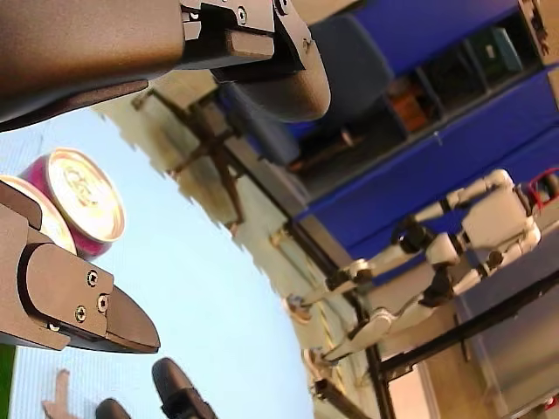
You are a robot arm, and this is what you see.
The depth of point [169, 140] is 2.27 m.
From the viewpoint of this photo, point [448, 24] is 2.34 m away.
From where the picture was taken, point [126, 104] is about 2.10 m away.
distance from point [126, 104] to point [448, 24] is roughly 1.47 m
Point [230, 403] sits 0.58 m from the camera.
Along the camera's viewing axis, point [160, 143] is 2.17 m out.
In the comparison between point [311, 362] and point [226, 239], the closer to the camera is point [226, 239].
